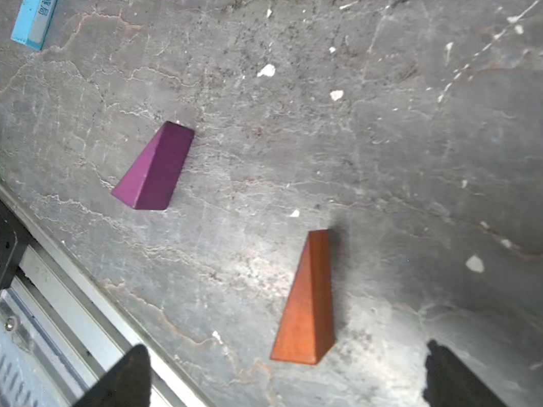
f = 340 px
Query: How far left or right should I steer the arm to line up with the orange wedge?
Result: right by 0.5 cm
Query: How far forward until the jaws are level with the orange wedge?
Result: 6.1 cm
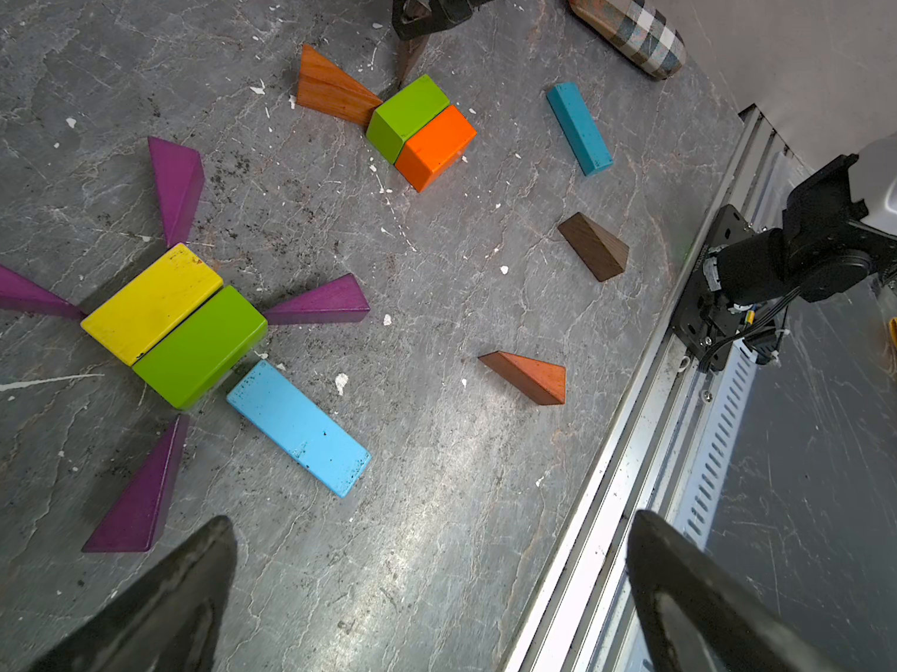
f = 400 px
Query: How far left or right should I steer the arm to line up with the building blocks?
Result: left by 14.3 cm
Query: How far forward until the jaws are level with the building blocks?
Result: 12.1 cm
